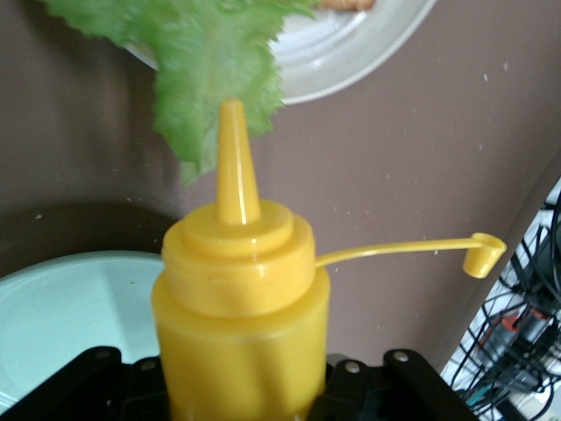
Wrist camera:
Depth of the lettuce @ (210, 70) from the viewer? 14.2 cm
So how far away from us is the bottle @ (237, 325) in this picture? 7.6 cm
